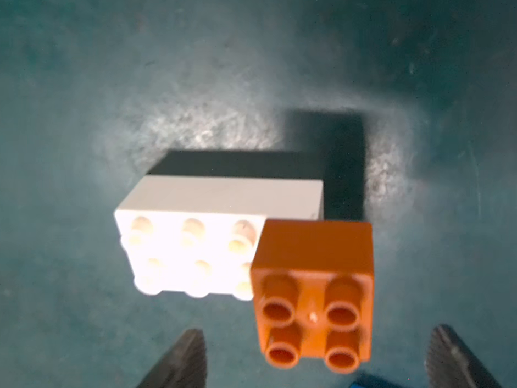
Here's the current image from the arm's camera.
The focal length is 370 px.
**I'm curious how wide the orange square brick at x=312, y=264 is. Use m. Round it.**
0.03

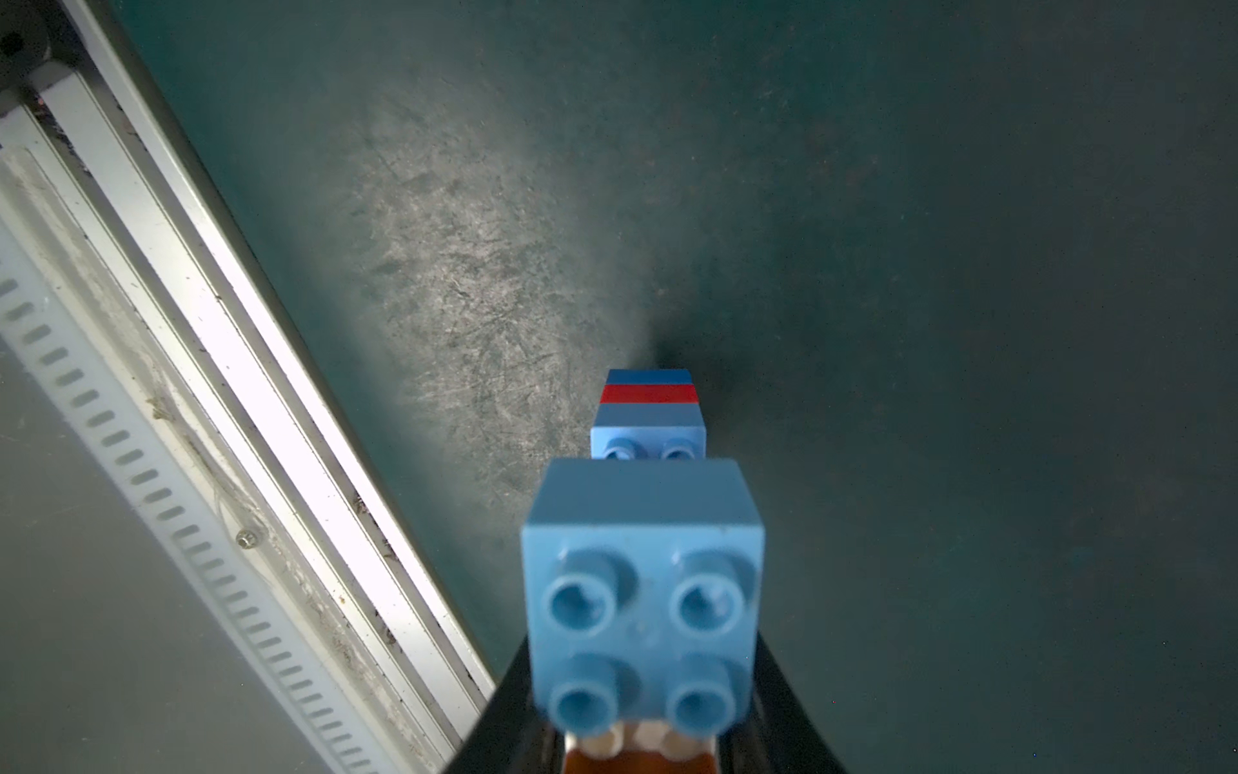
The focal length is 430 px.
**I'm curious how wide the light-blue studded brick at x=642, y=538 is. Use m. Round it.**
0.03

